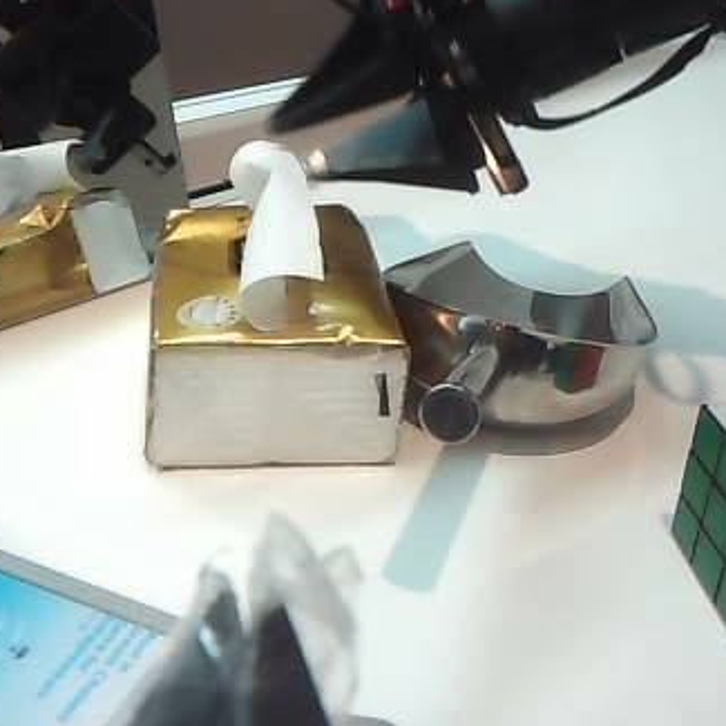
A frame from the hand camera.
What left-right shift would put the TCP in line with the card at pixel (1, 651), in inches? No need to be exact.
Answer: left by 4 inches
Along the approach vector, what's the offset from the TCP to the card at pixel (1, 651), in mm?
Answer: 143 millimeters
